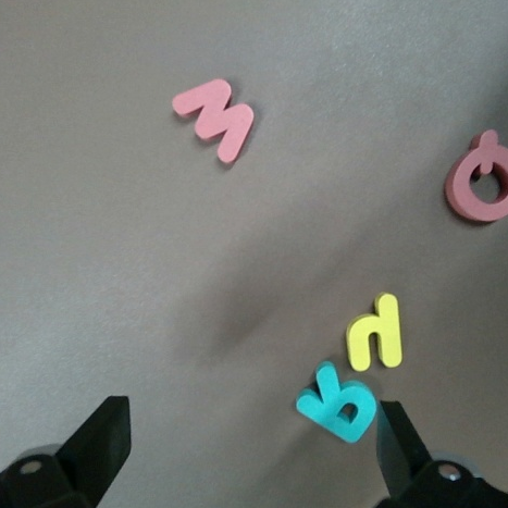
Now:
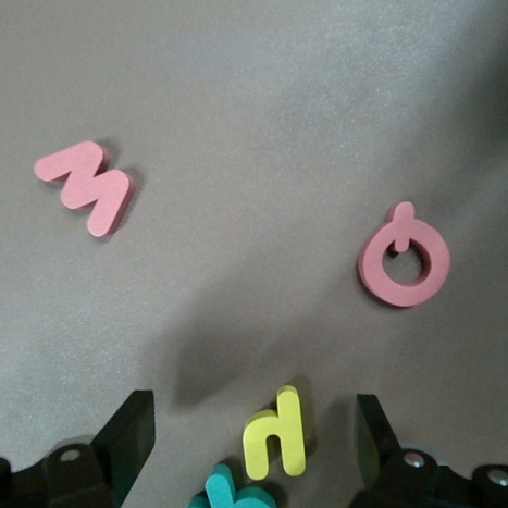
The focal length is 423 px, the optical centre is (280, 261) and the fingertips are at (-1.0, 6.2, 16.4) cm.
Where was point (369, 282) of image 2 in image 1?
[457, 201]
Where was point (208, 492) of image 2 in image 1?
[318, 381]
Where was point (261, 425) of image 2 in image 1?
[364, 325]
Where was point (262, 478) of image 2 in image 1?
[365, 369]
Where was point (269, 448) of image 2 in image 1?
[371, 343]
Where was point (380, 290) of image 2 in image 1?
[466, 209]
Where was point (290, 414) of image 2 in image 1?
[389, 315]
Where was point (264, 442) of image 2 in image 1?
[367, 338]
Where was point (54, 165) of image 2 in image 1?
[190, 100]
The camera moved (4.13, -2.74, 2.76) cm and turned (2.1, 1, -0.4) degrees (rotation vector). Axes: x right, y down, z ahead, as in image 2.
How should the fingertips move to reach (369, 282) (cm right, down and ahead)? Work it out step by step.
Match in image 1: (457, 201)
Lens distortion: small
Without the rotation = (457, 201) rotated by (-2.1, -1, 0.4) degrees = (448, 218)
Shift in x = 448 - 369 = 79 px
Pixels from centre = 448 - 280 = 168 px
Depth = (focal length × move right - pixels from centre × move ahead) / shift = (423 × 4.13 - 168 × 2.76) / 79 = (1746.99 - 463.68) / 79 = 1283.31 / 79 = 16.2 cm
Right of the camera = (x - centre x) × depth / focal length = (369 - 280) × 16.2 / 423 = 3.4 cm
Down from the camera = (y - centre y) × depth / focal length = (282 - 261) × 16.2 / 423 = 0.8 cm
From the fingertips = (right, down, depth) - fingertips = (3.4, 0.8, 16.2) - (-1.0, 6.2, 16.4) = (4.4, -5.4, -0.2) cm
Between the fingers? no
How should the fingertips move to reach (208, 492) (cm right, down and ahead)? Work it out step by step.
Match in image 1: (318, 381)
Lens distortion: small
Without the rotation = (318, 381) rotated by (-2.1, -1, 0.4) degrees = (310, 398)
Shift in x = 310 - 208 = 102 px
Pixels from centre = 310 - 280 = 30 px
Depth = (focal length × move right - pixels from centre × move ahead) / shift = (423 × 4.13 - 30 × 2.76) / 102 = (1746.99 - 82.8) / 102 = 1664.19 / 102 = 16.3 cm
Right of the camera = (x - centre x) × depth / focal length = (208 - 280) × 16.3 / 423 = -2.8 cm
Down from the camera = (y - centre y) × depth / focal length = (492 - 261) × 16.3 / 423 = 8.9 cm
From the fingertips = (right, down, depth) - fingertips = (-2.8, 8.9, 16.3) - (-1.0, 6.2, 16.4) = (-1.8, 2.7, -0.1) cm
Between the fingers? no
